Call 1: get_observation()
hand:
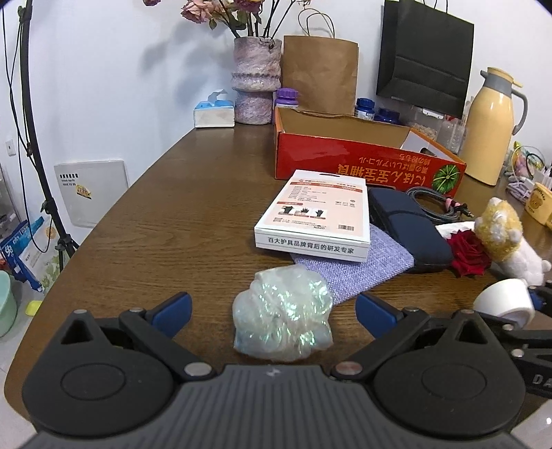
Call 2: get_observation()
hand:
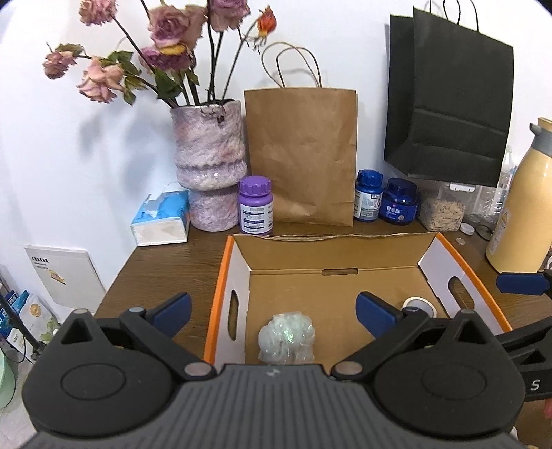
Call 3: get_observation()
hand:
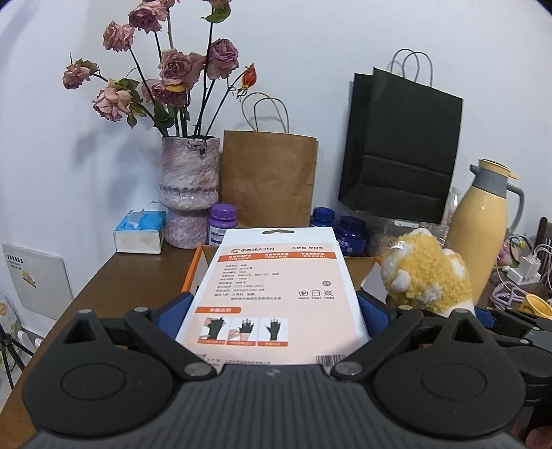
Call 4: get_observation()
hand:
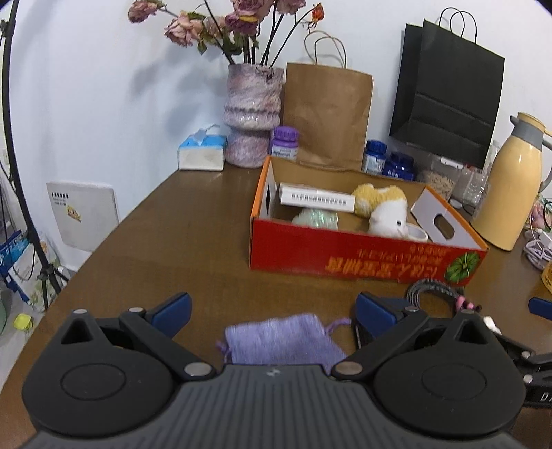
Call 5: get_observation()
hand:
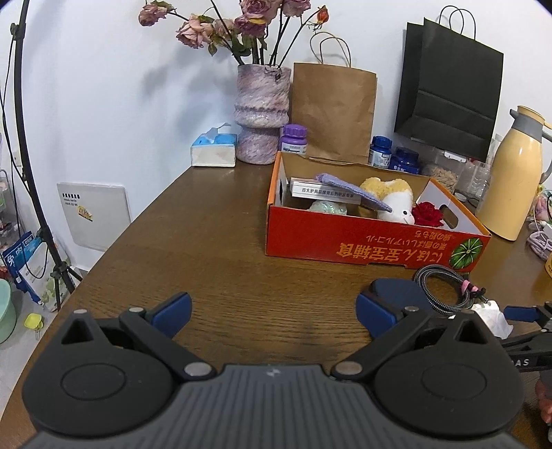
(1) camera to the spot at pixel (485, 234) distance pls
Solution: 11.4 in
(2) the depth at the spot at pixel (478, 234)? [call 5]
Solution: 11.9 in
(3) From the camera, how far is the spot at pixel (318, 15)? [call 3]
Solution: 18.0 in
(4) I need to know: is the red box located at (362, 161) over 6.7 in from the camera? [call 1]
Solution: Yes
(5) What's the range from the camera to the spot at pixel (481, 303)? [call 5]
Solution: 9.8 in
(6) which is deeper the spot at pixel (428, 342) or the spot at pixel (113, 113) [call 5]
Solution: The spot at pixel (113, 113)
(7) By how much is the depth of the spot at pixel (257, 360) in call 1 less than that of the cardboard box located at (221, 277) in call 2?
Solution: 4.9 in
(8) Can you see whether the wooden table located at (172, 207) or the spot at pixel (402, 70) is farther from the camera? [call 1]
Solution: The spot at pixel (402, 70)
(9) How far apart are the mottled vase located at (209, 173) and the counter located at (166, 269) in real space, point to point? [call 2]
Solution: 6.9 in
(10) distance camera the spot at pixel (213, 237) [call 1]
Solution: 10.0 in
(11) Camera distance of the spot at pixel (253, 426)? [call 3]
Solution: 1.6 in
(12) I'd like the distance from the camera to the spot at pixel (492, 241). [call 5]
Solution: 16.1 in
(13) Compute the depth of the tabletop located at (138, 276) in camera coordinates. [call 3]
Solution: 16.6 in
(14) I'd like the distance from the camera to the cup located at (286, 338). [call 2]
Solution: 9.1 in
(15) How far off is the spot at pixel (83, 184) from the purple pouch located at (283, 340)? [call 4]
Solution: 37.7 in
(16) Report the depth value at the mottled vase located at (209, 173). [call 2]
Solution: 16.3 in
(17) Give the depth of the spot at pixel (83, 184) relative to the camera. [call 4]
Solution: 30.2 in
